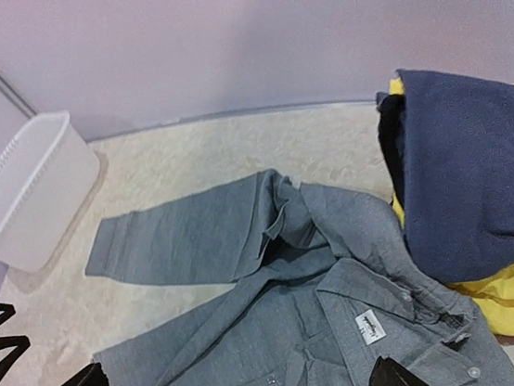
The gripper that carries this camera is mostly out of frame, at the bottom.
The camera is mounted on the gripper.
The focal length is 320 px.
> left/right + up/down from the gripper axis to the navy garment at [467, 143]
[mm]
You'd move 214 mm right and 55 mm up.
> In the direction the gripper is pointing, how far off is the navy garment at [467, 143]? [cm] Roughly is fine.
Approx. 18 cm.
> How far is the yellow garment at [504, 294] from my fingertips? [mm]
It's 267 mm.
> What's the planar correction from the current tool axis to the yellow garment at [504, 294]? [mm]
Move 241 mm right and 60 mm down.
